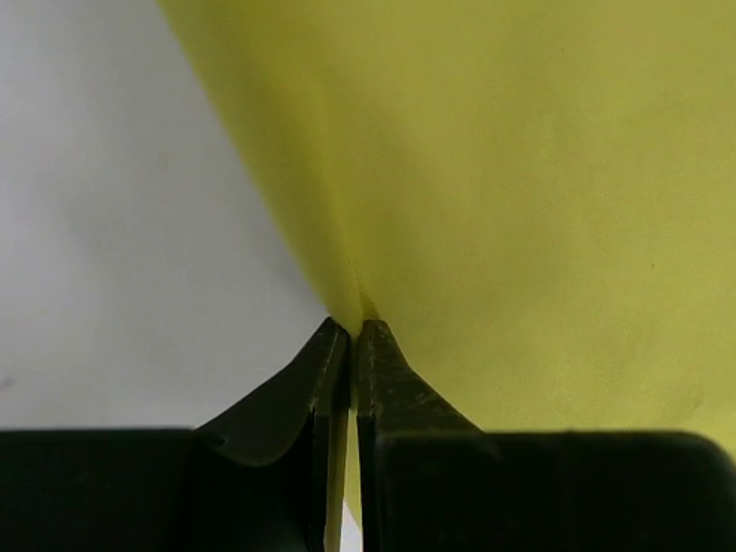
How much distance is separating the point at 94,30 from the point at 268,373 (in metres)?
0.100

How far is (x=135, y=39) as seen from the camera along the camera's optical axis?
0.477 feet

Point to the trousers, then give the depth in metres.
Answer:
(567, 123), 0.139 metres

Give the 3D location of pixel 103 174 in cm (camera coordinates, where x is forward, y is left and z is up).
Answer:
(15.7, 7.1, 2.7)

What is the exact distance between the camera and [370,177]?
0.143m

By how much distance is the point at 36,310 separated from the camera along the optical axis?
0.173m

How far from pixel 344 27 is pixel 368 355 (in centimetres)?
7.3

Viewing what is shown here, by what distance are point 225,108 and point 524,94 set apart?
0.238 ft

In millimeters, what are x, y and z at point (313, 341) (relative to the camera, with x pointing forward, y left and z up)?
(124, 11, -14)

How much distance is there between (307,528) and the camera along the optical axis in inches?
2.71

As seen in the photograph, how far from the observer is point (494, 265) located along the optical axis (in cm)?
15.1

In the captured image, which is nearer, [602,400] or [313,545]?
[313,545]

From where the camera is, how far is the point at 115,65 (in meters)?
0.148

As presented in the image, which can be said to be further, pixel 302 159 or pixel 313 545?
pixel 302 159

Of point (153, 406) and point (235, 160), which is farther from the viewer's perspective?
point (153, 406)

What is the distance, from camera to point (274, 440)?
74 mm

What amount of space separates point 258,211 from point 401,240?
0.125 ft

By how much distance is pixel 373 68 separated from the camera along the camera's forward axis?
134 millimetres
